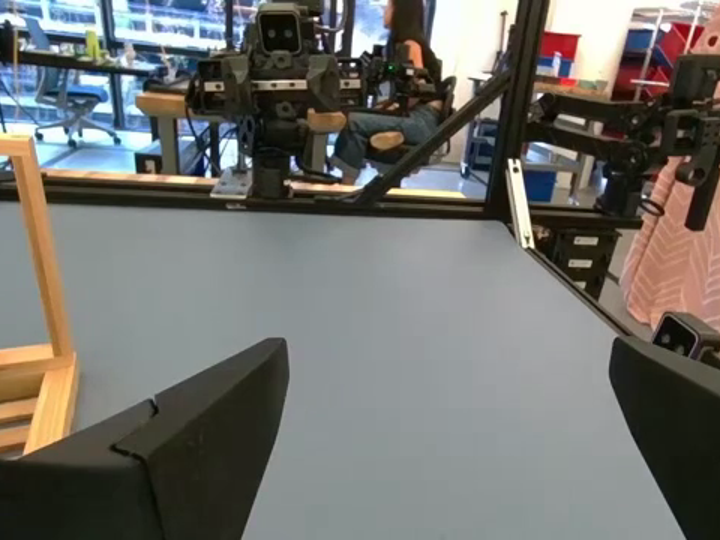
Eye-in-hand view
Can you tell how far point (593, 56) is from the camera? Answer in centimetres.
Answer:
Depth: 342.2 centimetres.
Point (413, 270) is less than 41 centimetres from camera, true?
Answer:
No.
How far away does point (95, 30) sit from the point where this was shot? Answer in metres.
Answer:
The camera is 2.781 metres from point (95, 30).
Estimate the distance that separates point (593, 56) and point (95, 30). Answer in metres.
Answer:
Just about 3.230 metres.
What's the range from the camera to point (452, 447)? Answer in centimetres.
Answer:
Roughly 33.4 centimetres.
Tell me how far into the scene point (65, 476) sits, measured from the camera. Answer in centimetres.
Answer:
Roughly 4.9 centimetres.
